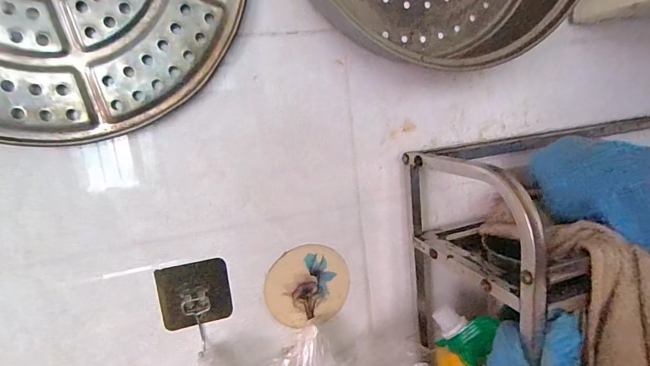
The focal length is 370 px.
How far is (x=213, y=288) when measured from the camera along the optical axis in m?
0.308

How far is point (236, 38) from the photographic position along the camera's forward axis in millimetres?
281

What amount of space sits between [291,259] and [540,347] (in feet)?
0.633

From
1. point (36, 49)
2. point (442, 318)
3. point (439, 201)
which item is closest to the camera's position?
point (36, 49)

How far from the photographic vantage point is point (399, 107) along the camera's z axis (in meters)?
0.335

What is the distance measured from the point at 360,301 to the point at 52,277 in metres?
0.255

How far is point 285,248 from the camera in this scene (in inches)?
12.68

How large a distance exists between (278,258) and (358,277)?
0.080 m

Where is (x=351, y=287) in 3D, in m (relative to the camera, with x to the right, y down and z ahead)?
(0.025, 0.100, 0.351)

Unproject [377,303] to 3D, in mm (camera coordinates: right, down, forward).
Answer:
(52, 118, 361)

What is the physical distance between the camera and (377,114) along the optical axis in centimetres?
32.9

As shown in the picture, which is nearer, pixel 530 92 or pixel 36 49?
pixel 36 49

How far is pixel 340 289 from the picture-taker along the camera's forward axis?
13.47 inches

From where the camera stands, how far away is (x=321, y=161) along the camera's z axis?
0.323m

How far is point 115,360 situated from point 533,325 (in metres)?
0.304

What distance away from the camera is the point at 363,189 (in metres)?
0.335

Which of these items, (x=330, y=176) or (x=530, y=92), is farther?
(x=530, y=92)

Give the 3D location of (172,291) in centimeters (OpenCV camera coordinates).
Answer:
(-12.4, 8.8, 29.8)

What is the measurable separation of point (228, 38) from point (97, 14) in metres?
0.086

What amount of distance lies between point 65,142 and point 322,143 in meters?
0.189

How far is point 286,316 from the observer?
13.05 inches

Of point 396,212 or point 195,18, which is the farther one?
point 396,212

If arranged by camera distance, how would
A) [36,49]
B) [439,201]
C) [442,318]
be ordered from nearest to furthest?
[36,49], [442,318], [439,201]
